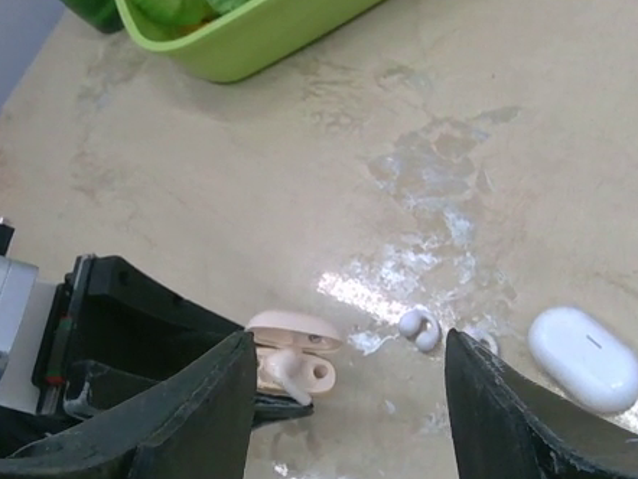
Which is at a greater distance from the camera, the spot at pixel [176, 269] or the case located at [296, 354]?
spot at pixel [176, 269]
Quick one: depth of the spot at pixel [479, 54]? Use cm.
43.5
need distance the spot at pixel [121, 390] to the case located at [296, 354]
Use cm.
8.6
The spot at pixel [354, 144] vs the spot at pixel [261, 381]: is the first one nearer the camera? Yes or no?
no
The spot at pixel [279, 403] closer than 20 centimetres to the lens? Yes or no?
no
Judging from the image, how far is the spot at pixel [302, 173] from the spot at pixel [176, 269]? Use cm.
13.0
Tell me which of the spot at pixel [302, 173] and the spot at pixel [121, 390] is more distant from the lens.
spot at pixel [302, 173]
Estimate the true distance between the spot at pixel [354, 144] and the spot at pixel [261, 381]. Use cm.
22.7
